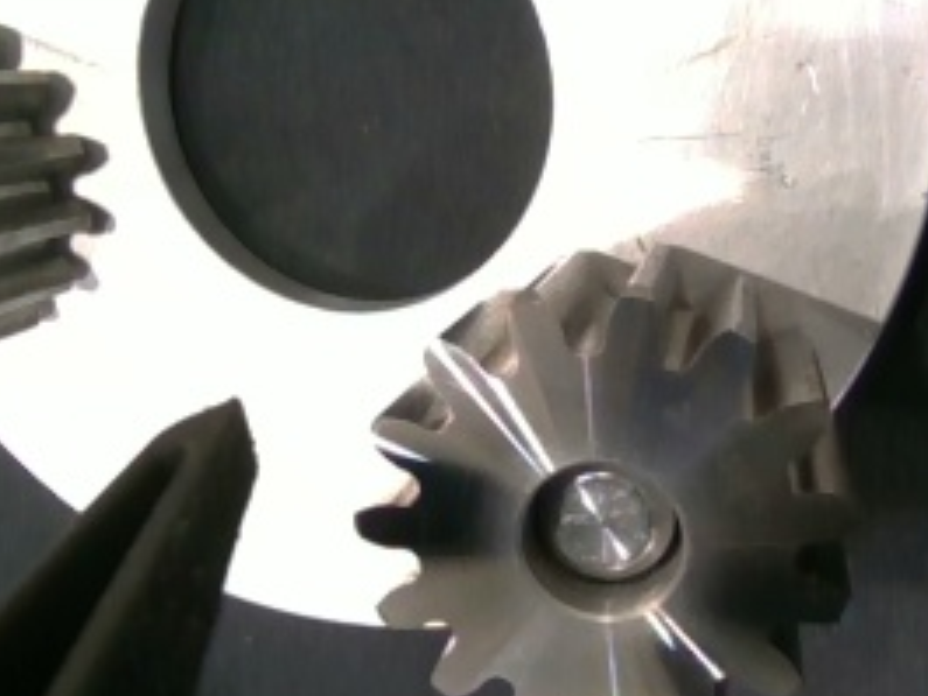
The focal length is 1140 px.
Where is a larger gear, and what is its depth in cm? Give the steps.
Location: (625, 515)
Edge pixels: (419, 557), (836, 449)
Size in pixels = √((836 − 419)² + (557 − 449)²) = 431 px
Actual size ≈ 4.1 cm
Distance from the camera = focal length × actual size ÷ size in pixels = 1140 × 4.1 ÷ 431 = 10.8 cm
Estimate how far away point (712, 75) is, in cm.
12.4
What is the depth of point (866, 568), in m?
0.152
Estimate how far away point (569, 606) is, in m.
0.111
